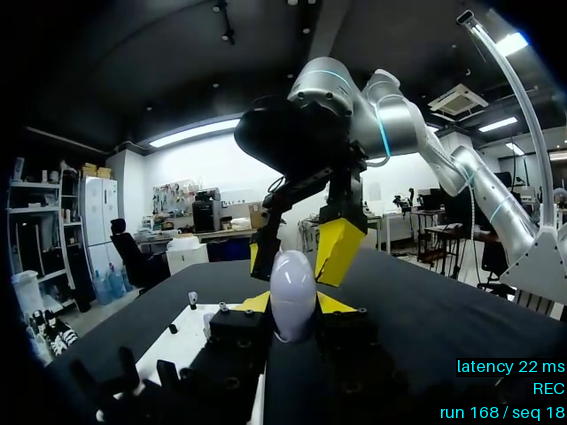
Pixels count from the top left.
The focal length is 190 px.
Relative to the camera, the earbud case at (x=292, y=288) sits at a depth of 0.3 feet.
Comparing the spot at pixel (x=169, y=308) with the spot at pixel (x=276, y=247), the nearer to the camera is the spot at pixel (x=276, y=247).
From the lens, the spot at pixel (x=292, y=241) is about 10.0 feet away.
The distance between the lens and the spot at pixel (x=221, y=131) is 9.6 feet.
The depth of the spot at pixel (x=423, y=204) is 7.8 feet.
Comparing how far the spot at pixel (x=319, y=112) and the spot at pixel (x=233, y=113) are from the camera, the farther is the spot at pixel (x=233, y=113).
